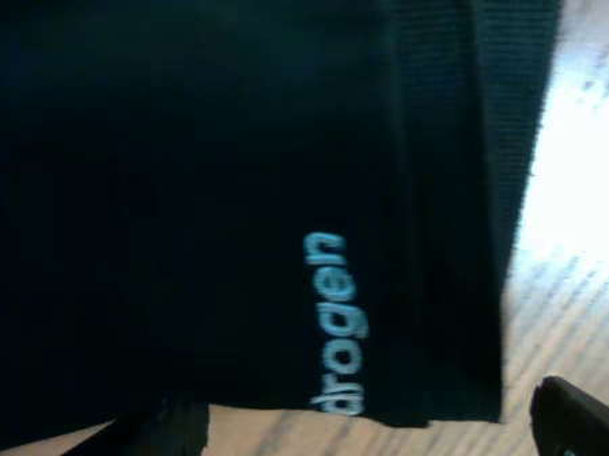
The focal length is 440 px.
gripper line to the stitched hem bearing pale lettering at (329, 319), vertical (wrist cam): 2.6 cm up
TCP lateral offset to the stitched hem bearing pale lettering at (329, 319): 0.6 cm to the left
